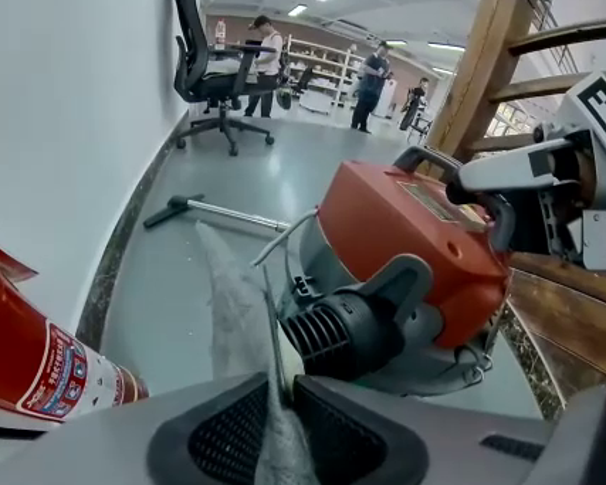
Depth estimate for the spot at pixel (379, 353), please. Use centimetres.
approx. 12.1 centimetres
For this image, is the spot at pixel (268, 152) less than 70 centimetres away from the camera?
no
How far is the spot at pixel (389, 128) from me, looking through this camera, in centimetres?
approx. 369.6 centimetres
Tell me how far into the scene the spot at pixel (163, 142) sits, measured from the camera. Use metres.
approx. 1.078 metres
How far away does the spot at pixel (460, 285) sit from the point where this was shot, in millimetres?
approx. 130 millimetres
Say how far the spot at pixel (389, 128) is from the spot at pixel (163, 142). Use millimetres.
approx. 3854 millimetres
